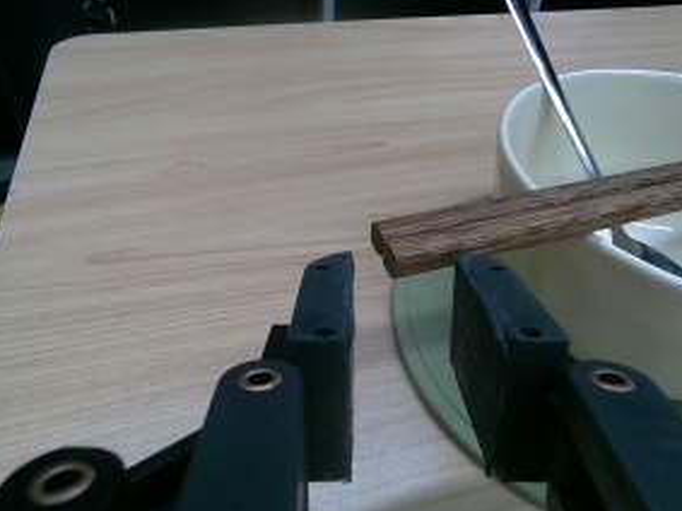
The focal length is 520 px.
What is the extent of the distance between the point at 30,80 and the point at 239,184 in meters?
1.21

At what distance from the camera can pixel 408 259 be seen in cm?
9.8

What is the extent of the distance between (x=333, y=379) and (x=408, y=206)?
0.17 meters

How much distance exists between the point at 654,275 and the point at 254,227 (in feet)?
0.51

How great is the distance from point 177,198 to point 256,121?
0.08m

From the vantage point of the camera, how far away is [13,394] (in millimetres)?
162

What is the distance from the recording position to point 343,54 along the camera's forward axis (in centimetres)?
36.1

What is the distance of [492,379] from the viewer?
0.08 m

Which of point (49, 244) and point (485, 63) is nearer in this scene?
point (49, 244)

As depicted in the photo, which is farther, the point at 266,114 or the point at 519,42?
the point at 519,42

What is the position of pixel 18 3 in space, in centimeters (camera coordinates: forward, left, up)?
(108.6, 65.6, 51.2)

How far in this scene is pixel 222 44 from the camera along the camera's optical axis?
1.190ft

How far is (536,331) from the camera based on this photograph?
0.243 ft

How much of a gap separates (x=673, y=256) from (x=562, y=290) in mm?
95

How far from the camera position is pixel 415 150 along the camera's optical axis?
0.28 meters

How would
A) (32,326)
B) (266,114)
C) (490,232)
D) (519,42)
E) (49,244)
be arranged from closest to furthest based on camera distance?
(490,232)
(32,326)
(49,244)
(266,114)
(519,42)

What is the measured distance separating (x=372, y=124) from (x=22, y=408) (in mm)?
212

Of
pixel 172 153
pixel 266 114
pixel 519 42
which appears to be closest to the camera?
pixel 172 153

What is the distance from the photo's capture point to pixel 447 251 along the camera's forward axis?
0.326 feet

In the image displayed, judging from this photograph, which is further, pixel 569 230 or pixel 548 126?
pixel 548 126

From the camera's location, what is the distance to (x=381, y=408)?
0.532ft

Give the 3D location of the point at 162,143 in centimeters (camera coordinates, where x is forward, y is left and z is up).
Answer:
(26.9, 9.0, 5.7)

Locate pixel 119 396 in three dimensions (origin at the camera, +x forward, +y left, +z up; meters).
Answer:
(0.163, 0.069, -0.044)
